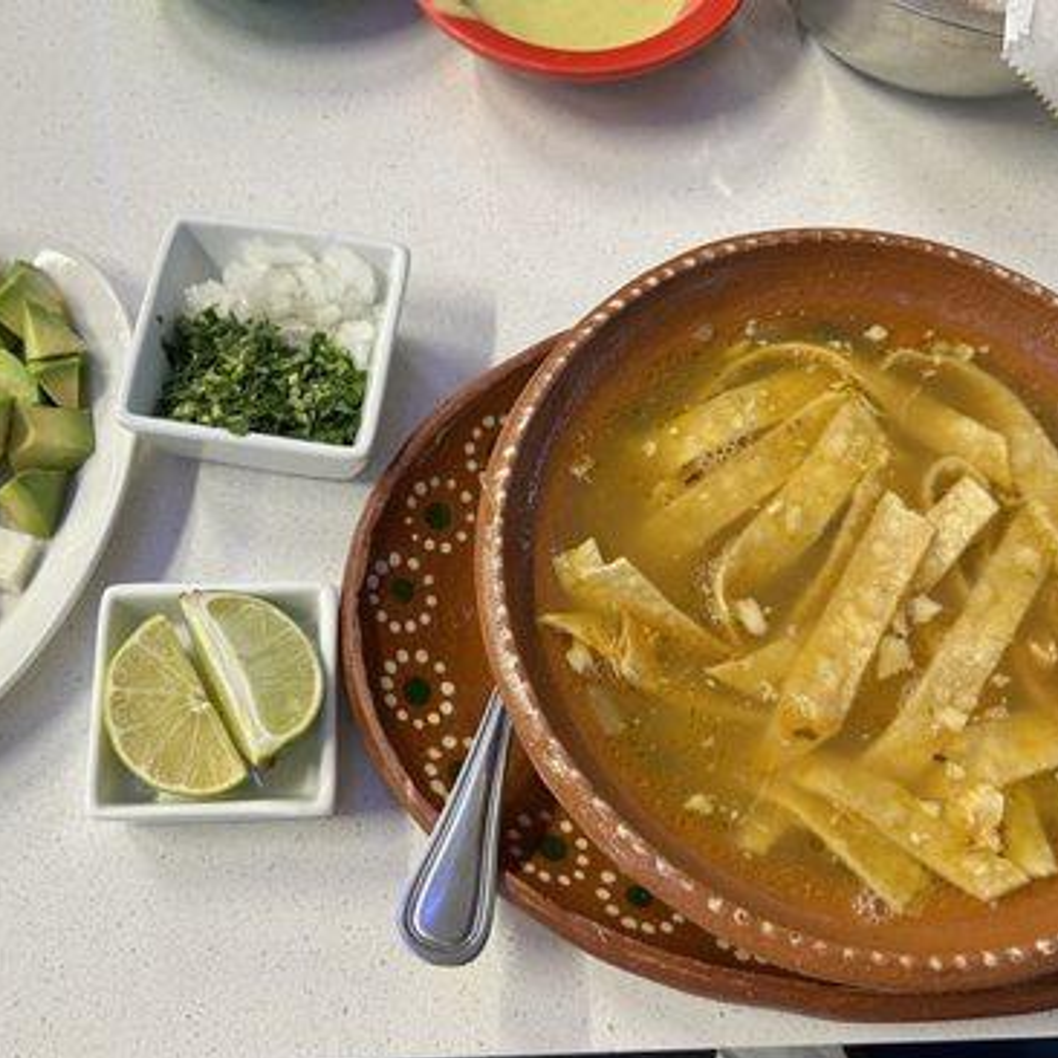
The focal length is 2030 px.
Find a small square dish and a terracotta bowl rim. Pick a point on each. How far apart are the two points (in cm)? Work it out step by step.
Small square dish: pixel (209, 264), depth ≈ 64.3 cm
Terracotta bowl rim: pixel (654, 859), depth ≈ 51.0 cm
Offset across the image ≈ 21.3 cm
Depth offset = 64.3 − 51.0 = 13.3 cm
Distance = √(offset across the image² + depth offset²) = √(21.3² + 13.3²) = 25.1 cm
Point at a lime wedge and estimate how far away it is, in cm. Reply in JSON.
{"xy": [166, 718], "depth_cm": 57.6}
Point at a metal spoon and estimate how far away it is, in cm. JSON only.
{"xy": [461, 857], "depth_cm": 54.8}
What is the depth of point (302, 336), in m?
0.632
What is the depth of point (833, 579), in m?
0.554
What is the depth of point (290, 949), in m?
0.584
